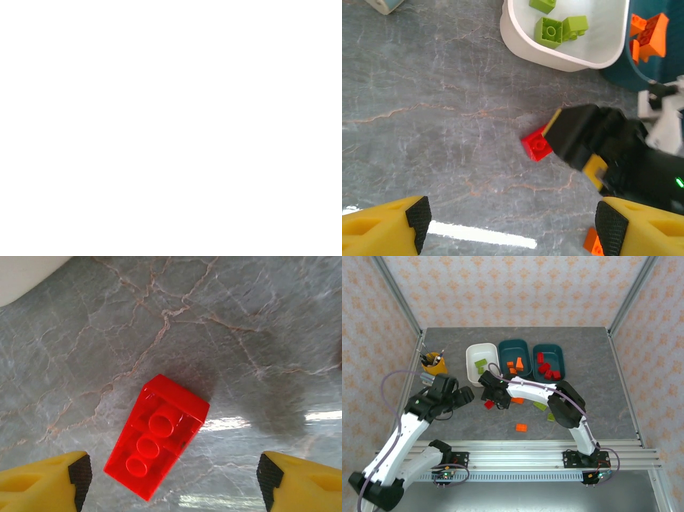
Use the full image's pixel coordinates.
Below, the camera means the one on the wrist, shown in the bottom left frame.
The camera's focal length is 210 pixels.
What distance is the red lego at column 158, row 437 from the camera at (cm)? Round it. 10 cm
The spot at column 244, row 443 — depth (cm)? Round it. 11 cm
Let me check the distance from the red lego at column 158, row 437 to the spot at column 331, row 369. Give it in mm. 84 mm
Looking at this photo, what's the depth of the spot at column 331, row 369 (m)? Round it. 0.09 m
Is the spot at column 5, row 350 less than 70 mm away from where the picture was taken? no
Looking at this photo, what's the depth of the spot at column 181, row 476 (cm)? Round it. 13 cm
